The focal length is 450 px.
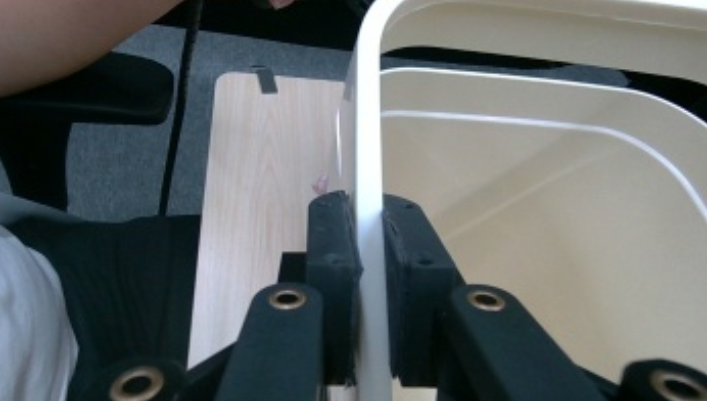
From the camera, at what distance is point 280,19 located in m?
1.279

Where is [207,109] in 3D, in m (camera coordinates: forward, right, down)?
(1.316, -0.443, -0.276)

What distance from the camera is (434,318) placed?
7.7 cm

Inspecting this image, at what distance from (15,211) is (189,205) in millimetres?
725

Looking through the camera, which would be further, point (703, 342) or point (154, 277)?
point (154, 277)

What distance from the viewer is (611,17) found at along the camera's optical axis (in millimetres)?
174

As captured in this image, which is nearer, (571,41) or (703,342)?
(571,41)

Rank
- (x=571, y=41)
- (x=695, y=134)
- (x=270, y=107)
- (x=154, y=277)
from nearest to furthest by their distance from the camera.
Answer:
(x=571, y=41)
(x=695, y=134)
(x=154, y=277)
(x=270, y=107)

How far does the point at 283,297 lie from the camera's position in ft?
0.237

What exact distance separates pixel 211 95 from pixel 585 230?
128.9 cm

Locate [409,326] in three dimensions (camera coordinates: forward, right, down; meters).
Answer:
(0.078, 0.010, 0.022)

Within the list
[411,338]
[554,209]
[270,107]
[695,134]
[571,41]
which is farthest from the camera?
[270,107]

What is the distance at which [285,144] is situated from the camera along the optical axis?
527mm

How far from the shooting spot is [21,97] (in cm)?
39.4

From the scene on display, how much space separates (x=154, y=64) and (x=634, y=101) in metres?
0.440

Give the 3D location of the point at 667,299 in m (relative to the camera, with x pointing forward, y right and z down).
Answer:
(0.221, 0.149, 0.047)

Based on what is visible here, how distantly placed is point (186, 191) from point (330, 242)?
114.9cm

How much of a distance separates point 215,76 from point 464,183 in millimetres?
1330

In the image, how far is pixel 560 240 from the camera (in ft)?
0.844

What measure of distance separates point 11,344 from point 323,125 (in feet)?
1.267

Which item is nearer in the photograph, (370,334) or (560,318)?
(370,334)

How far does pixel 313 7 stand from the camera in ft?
4.104

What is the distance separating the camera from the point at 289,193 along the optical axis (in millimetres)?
490
